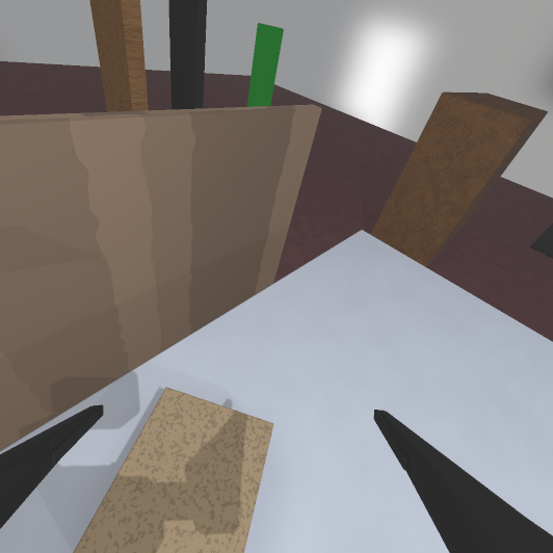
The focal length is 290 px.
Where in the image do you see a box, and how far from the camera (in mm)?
(181, 491), 186 mm

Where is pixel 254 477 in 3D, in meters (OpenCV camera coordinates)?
(-0.015, 0.137, 0.200)

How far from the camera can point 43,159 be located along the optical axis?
27.0 cm

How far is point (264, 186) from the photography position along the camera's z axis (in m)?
0.543

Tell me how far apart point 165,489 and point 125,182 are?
0.309 metres

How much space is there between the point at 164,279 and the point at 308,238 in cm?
123.9

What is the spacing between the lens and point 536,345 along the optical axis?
422 mm

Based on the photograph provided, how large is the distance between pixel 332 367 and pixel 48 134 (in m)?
0.355

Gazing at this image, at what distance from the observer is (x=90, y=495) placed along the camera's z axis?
0.203 m

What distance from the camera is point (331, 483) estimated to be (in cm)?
24.0

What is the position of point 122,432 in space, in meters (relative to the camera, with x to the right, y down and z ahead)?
(-0.124, 0.126, 0.235)

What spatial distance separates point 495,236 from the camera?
7.204ft

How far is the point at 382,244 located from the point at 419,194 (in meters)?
1.068

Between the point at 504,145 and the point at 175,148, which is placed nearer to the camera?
the point at 175,148

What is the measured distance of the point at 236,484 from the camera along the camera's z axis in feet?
0.639

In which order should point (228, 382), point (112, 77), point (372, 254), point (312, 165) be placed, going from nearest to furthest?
point (228, 382)
point (372, 254)
point (112, 77)
point (312, 165)

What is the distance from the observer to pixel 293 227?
1.708 metres

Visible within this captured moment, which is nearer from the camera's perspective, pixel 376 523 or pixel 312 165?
pixel 376 523
